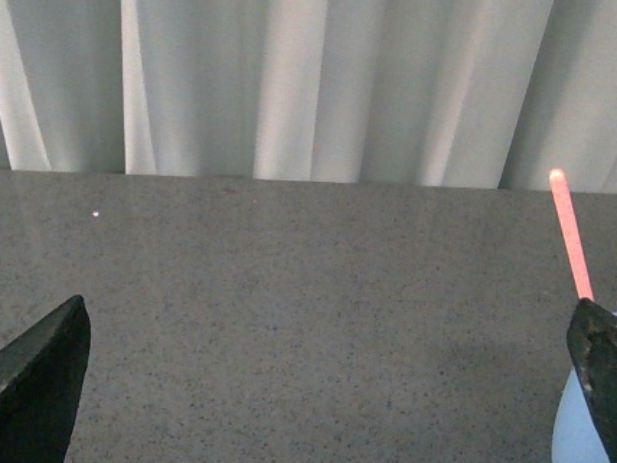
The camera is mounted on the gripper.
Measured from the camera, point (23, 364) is 3 inches away.
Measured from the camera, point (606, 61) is 23 inches away.
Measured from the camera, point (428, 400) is 17 inches away.
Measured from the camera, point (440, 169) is 26 inches away.
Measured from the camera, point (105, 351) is 17 inches away.
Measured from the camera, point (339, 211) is 24 inches away.
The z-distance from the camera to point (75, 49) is 23 inches.
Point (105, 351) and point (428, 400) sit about 10 inches from each other.
